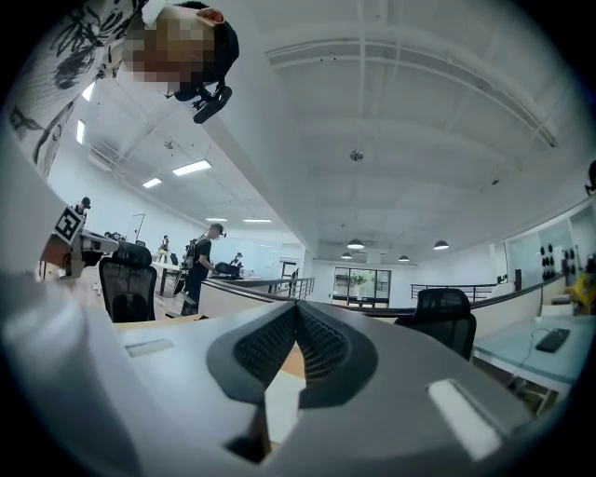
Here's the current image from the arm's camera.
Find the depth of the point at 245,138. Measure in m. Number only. 1.107
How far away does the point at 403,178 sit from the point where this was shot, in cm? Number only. 282.6
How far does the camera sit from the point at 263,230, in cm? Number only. 588.3
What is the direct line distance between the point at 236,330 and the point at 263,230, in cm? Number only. 600.8
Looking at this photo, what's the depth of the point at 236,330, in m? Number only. 0.062
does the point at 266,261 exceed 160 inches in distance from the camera yep
